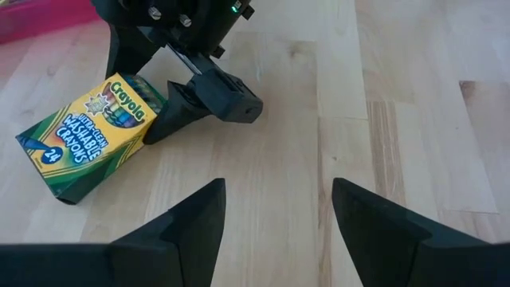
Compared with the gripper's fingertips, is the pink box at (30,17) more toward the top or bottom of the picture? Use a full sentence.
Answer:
The pink box at (30,17) is closer to the top edge than the gripper's fingertips.
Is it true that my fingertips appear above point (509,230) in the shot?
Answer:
Yes.
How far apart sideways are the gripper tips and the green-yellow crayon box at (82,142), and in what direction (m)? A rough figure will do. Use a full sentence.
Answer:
To be in line with the green-yellow crayon box at (82,142), the fingertips should slide 0.15m left.
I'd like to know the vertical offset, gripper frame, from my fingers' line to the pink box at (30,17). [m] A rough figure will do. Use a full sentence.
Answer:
In the gripper's frame, the pink box at (30,17) sits relative to its pointing line, up or down, at 0.09m up.
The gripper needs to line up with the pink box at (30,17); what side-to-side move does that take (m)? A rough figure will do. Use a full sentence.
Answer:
The lateral shift required before the jaws line up with the pink box at (30,17) is 0.26m left.
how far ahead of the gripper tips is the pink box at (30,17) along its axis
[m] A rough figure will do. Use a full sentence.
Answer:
The pink box at (30,17) lies ahead of the gripper tips, along the gripper axis, by 0.22m.
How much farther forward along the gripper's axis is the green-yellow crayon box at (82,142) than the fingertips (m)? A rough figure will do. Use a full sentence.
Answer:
Looking down the gripper's axis, the fingertips are behind the green-yellow crayon box at (82,142) by 0.10m.
